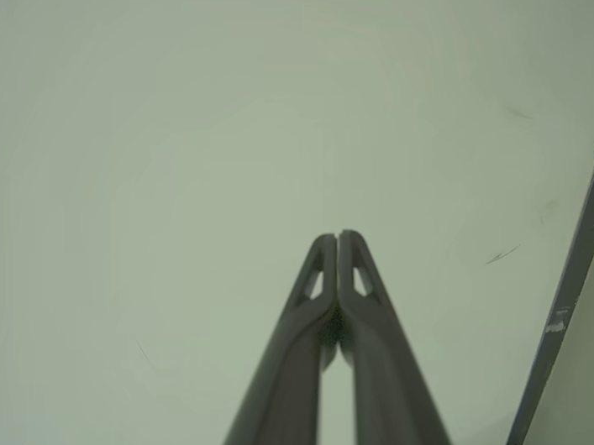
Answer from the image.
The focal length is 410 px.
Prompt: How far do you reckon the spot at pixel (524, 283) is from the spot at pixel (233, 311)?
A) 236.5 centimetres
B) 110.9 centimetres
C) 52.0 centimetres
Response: C

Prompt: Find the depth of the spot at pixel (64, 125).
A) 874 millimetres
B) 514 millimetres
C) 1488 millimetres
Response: B

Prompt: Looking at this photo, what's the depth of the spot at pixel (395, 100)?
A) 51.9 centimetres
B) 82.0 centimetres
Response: A

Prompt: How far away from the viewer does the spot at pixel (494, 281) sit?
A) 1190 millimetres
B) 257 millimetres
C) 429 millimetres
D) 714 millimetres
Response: D

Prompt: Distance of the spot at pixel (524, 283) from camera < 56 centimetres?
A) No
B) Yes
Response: A

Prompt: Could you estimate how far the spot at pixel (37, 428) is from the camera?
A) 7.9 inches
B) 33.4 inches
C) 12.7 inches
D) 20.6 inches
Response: B

